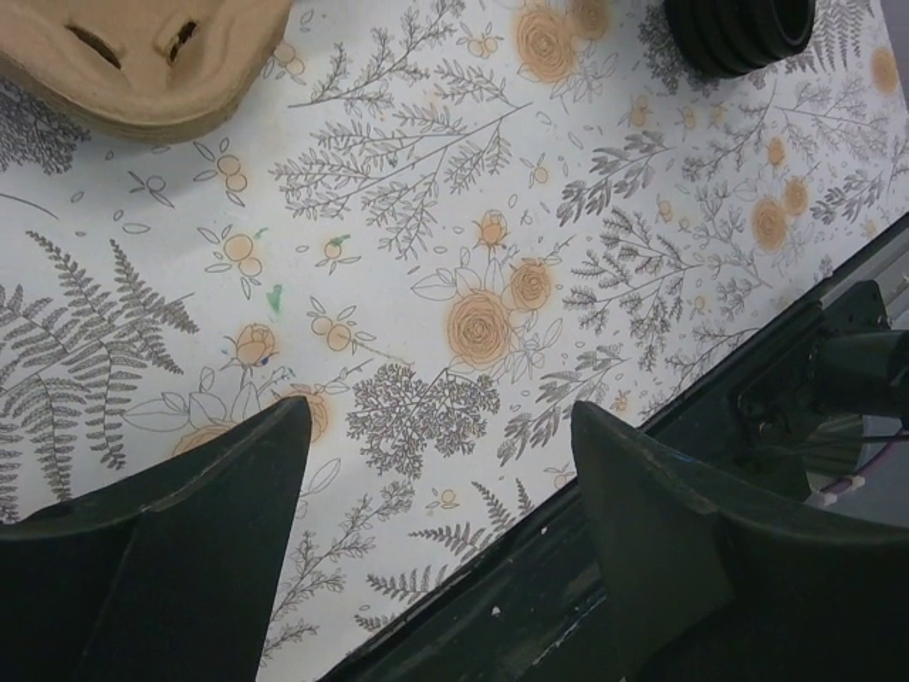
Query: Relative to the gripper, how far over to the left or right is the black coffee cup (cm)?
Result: Right: 17.5 centimeters.
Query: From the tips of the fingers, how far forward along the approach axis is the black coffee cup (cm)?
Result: 27.8 centimeters.
